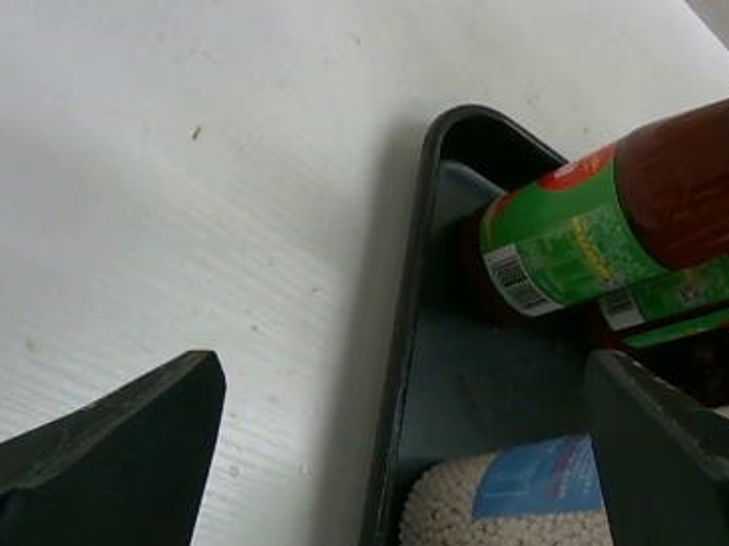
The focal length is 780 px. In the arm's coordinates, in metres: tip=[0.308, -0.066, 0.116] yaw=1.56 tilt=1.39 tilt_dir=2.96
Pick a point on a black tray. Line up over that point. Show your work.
Black tray: pixel (473, 389)
Spot straight below the gripper: (164, 459)
Offset right in the picture ≈ 0.121 m
Offset up in the picture ≈ 0.045 m
Picture right, in the arm's axes = (cos(yaw), sin(yaw)) = (cos(1.56), sin(1.56)) = (0.011, 1.000)
Picture up, in the arm's axes = (-sin(yaw), cos(yaw)) = (-1.000, 0.011)
Move = offset right × picture right + offset up × picture up = 0.121 × (0.011, 1.000) + 0.045 × (-1.000, 0.011) = (-0.044, 0.121) m
Target = tip + move = (0.308, -0.066) + (-0.044, 0.121) = (0.264, 0.055) m
Distance to move = √((-0.044)² + 0.121²) = 0.129 m
Lined up before the move (within 0.02 m)? 0.129 ≥ 0.02, so no
